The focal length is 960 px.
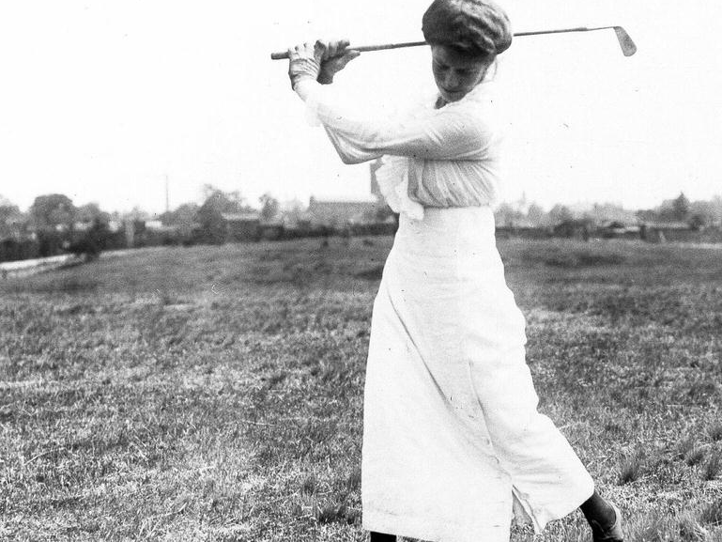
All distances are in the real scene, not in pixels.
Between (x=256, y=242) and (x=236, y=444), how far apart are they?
6012 millimetres

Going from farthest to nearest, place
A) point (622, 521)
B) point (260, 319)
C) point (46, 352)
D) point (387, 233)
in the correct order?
point (387, 233) > point (260, 319) > point (46, 352) > point (622, 521)

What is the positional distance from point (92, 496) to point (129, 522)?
1.63 ft

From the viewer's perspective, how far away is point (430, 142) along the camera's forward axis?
127 inches

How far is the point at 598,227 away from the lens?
46.9ft

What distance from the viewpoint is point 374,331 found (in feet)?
11.6

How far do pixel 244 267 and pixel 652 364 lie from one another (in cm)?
565

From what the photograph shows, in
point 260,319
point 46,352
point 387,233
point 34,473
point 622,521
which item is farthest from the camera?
point 387,233

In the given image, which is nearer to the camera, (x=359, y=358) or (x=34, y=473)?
(x=34, y=473)

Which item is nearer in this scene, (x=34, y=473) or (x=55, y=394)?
(x=34, y=473)

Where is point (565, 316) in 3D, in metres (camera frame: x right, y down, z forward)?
(2.31, 0.51, 10.65)

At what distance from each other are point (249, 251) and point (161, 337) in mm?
2892

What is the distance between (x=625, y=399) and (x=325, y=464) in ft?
8.34

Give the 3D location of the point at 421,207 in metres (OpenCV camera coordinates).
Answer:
(0.21, -0.22, 3.37)

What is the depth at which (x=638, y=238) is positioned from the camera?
15154 millimetres

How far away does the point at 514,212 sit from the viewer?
13.3 meters

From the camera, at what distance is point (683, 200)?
15176mm

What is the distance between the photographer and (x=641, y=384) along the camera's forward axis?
7132mm

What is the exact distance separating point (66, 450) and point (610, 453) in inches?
121

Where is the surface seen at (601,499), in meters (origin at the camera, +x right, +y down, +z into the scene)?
(0.90, 0.86, 3.52)

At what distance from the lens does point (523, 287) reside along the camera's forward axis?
12893mm

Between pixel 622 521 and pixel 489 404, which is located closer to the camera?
pixel 489 404

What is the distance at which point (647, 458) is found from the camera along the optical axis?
511 centimetres
